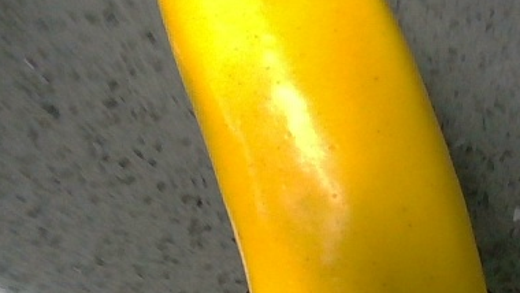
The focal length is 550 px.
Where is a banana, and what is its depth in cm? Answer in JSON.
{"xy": [342, 192], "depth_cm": 6.9}
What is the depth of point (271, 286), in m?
0.072
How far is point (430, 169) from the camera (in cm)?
7.3
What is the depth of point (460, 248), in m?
0.073
